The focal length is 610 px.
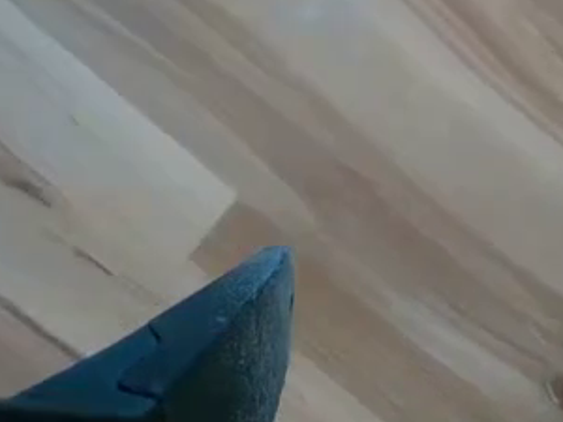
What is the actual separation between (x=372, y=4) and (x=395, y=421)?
170mm

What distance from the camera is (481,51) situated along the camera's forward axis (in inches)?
9.31

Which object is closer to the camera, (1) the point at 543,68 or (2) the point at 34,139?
(1) the point at 543,68

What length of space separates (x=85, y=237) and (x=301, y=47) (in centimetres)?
11.4

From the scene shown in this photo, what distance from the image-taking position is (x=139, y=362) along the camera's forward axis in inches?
2.77

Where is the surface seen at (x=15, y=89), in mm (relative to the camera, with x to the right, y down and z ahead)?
(-104, -49, 262)

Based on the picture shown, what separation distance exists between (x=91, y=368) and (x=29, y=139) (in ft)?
0.696

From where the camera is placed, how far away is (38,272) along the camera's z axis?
264 millimetres

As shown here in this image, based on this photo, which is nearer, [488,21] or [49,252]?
[488,21]

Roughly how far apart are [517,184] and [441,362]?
3.10 inches

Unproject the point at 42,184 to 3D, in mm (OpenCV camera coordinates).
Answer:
(-93, -11, 262)

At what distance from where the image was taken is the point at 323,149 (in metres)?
0.247

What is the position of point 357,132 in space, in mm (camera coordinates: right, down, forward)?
(31, -32, 245)

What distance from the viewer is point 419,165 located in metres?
0.242

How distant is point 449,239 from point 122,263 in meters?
0.131

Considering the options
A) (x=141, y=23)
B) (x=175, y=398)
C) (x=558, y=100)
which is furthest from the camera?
(x=141, y=23)

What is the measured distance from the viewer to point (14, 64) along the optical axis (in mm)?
262

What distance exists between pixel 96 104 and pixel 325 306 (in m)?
0.122

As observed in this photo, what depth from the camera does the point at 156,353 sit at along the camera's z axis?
2.85 inches

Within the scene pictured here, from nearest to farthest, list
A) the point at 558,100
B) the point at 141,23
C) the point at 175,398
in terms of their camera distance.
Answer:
the point at 175,398
the point at 558,100
the point at 141,23

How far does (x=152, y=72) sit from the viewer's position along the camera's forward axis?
254 mm

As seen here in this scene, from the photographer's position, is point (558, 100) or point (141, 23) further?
point (141, 23)

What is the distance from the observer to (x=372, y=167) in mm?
244
